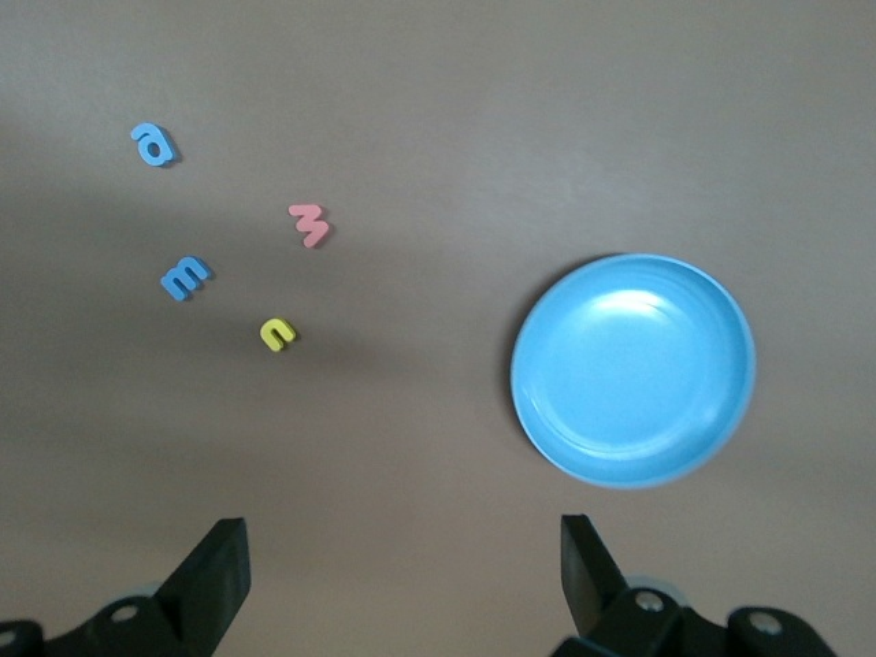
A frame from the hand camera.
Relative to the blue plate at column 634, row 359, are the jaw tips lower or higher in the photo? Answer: Lower
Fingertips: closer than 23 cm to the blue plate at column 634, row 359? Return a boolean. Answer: False
